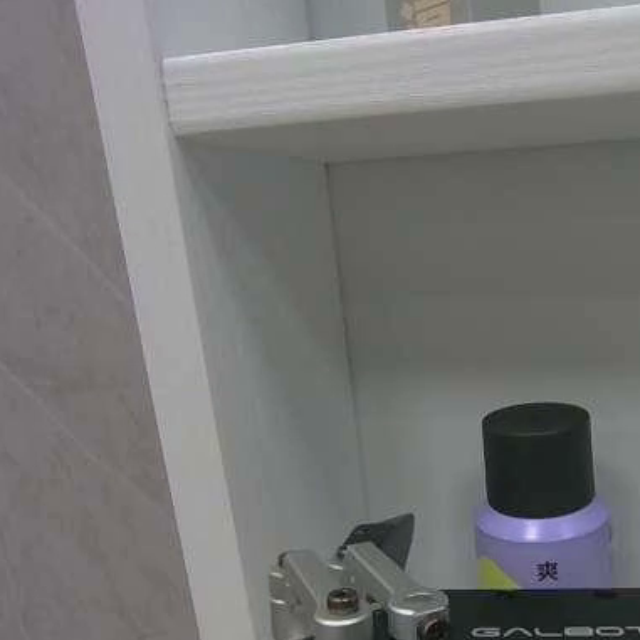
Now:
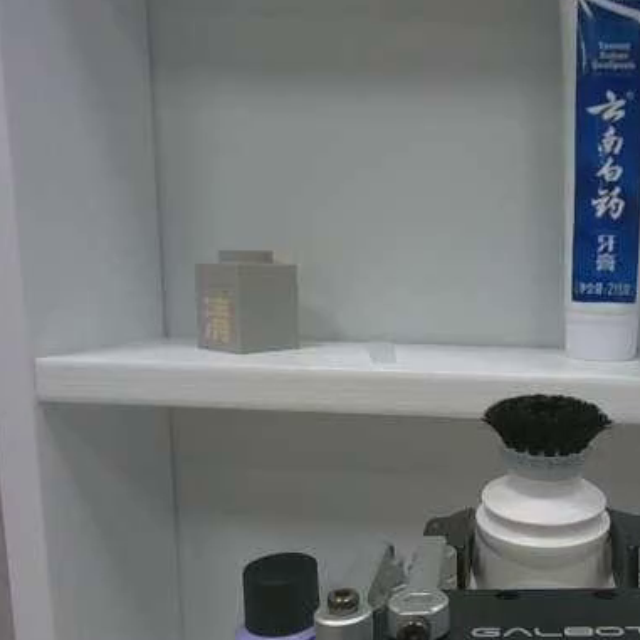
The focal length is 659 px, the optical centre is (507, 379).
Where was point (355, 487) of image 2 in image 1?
[599, 315]
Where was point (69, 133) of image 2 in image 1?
out of view
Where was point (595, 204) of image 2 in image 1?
out of view
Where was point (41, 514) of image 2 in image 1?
[192, 325]
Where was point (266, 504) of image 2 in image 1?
[471, 350]
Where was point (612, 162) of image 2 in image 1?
out of view
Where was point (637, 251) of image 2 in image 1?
out of view
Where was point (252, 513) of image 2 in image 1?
[453, 364]
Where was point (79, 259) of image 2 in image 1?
out of view
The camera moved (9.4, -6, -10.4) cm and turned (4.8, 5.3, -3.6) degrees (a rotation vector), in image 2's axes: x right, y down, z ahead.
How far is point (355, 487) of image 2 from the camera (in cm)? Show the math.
Same point in image 1: (599, 315)
Lens distortion: small
With the camera's turn undone = (599, 315) rotated by (-4.8, -5.3, 3.6) degrees = (539, 375)
Disparity in x = 539 - 355 = 184 px
Pixels from centre = 539 - 507 = 32 px
Depth = (focal length · move right - pixels from centre · move ahead) / disparity = (659 · 9.4 - 32 · (-10.4)) / 184 = (6194.6 - (-332.8)) / 184 = 6527.4 / 184 = 35.5 cm
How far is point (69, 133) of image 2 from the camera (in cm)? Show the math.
Same point in image 1: out of view, so can't triangulate
Depth ≈ 26.9 cm
